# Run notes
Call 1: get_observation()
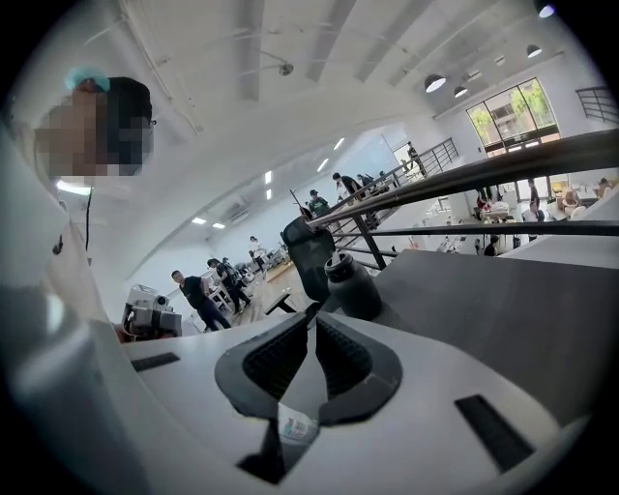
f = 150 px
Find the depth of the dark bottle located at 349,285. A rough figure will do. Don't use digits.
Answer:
Forty centimetres.
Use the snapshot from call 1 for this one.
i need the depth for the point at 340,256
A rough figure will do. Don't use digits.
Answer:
Forty-four centimetres.
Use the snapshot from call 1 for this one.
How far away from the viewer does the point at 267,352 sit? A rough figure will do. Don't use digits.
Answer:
Six centimetres.
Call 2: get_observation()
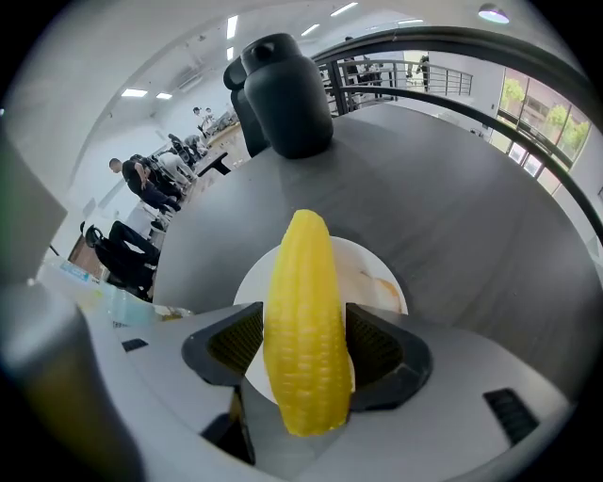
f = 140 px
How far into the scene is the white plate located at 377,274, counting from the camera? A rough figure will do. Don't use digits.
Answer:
Eleven centimetres.
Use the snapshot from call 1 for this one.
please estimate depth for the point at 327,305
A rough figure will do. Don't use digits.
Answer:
Seventy-one centimetres.
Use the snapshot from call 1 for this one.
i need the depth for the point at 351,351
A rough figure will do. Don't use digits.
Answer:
Seven centimetres.
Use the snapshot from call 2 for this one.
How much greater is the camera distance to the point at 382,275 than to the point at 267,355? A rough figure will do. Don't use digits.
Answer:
Three centimetres.
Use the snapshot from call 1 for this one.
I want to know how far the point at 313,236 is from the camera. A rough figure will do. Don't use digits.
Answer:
One hundred three centimetres.
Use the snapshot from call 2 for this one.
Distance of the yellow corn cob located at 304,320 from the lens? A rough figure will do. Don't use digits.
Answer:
Eight centimetres.
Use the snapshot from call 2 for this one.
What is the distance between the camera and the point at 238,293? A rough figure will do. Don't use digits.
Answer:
Fourteen centimetres.
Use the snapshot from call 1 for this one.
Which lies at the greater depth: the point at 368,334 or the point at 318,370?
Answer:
The point at 318,370.
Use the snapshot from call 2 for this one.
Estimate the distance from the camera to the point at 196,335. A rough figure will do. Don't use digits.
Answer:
Four centimetres.
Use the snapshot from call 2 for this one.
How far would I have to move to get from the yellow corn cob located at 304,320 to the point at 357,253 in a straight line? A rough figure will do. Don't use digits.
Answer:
Eight centimetres.
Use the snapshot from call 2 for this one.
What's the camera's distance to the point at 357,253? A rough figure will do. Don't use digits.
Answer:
Thirteen centimetres.
